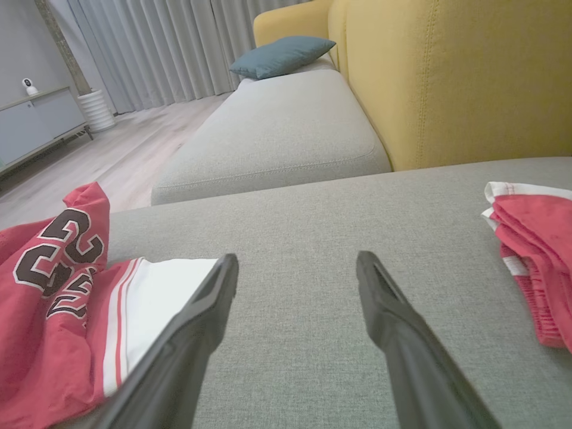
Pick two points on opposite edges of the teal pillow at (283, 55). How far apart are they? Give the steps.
Actual size ≈ 52.3 cm
Edges: (238, 73), (327, 39)
Apparent size = sqrt((327 - 238)^2 + (73 - 39)^2) = 95 px
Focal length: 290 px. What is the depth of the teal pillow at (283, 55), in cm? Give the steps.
Distance from the camera = focal length * actual size / apparent size = 290 * 52.3 / 95 = 159.7 cm
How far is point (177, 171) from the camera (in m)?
0.687
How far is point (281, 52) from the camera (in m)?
1.548
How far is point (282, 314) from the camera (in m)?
0.250
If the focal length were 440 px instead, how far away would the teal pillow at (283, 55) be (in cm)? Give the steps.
Distance from the camera = focal length * actual size / apparent size = 440 * 52.3 / 95 = 242.2 cm
